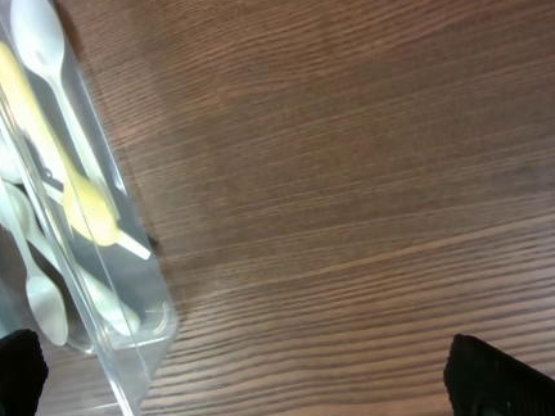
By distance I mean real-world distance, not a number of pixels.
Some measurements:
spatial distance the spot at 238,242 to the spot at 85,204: 10.8 centimetres
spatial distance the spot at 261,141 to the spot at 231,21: 7.6 centimetres
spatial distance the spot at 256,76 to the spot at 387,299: 16.7 centimetres
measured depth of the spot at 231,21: 25.2 centimetres
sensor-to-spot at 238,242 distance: 28.4 centimetres
